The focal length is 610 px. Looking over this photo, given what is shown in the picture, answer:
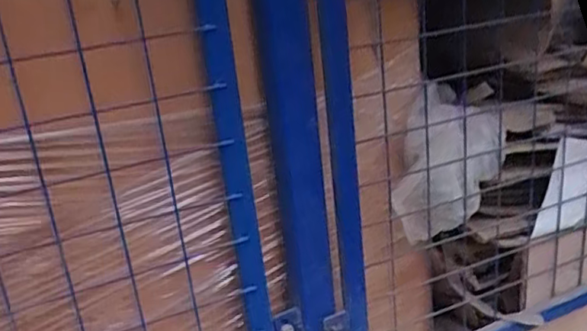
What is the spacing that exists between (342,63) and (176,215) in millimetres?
301

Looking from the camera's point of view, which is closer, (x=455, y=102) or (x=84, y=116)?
(x=84, y=116)

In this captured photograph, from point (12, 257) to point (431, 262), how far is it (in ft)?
2.03

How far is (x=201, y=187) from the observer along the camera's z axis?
2.684ft

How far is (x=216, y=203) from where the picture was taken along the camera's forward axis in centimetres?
83.4

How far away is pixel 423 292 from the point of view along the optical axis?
1014 mm

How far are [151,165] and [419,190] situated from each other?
15.29 inches

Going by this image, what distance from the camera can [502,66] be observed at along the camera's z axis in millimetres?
900

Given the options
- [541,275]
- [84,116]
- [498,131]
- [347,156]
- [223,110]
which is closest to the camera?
[84,116]

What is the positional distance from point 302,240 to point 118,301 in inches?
10.50

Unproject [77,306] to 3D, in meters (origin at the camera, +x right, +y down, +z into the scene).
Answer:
(-0.284, 0.185, 0.798)

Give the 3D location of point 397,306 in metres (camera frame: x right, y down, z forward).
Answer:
(0.175, 0.238, 1.022)

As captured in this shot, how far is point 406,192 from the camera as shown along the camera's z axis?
0.89 meters

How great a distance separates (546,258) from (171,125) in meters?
0.69

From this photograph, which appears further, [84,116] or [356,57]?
[356,57]

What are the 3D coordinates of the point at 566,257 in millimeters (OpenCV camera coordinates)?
(481, 162, 1072)

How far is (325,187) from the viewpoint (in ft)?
2.86

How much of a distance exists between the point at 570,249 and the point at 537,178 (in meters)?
0.18

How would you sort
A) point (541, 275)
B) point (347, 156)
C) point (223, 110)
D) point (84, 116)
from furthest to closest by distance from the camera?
point (541, 275), point (347, 156), point (223, 110), point (84, 116)

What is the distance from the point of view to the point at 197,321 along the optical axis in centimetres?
88.2

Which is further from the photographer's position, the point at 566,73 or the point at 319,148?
the point at 566,73

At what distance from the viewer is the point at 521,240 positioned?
1.01 m

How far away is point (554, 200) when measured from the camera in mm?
1012
